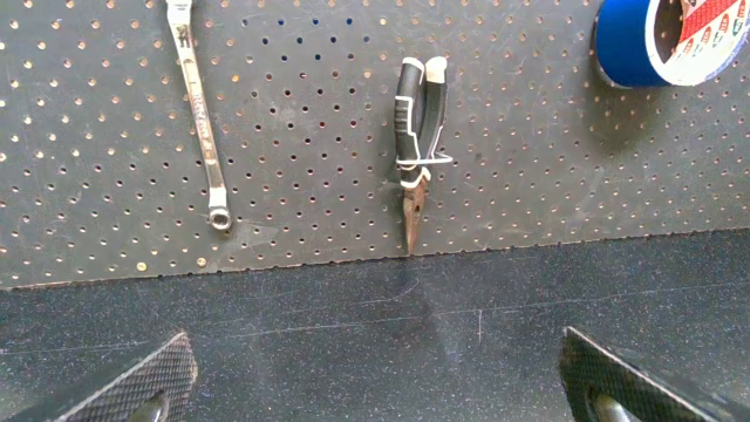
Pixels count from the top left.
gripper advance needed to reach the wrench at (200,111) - 21.4cm
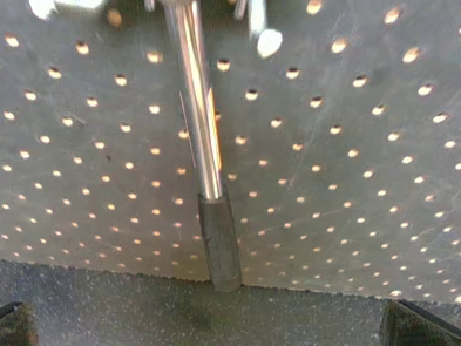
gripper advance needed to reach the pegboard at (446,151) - 8.6cm
